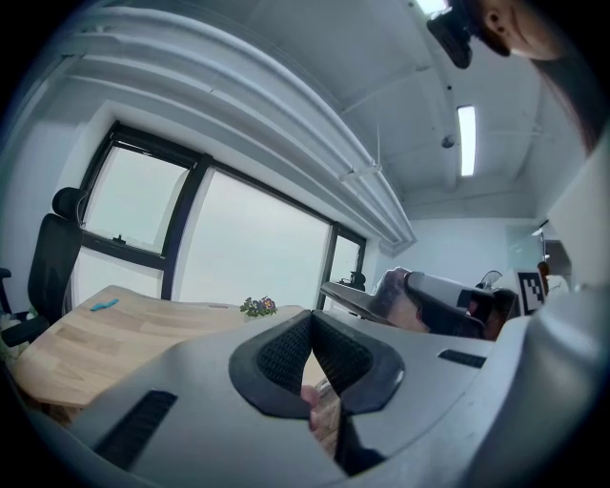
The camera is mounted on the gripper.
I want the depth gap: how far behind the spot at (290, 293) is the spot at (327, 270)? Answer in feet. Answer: 0.9 ft.
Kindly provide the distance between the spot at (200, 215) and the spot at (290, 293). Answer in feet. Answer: 3.9 ft.
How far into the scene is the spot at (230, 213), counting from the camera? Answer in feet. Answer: 3.8 ft.
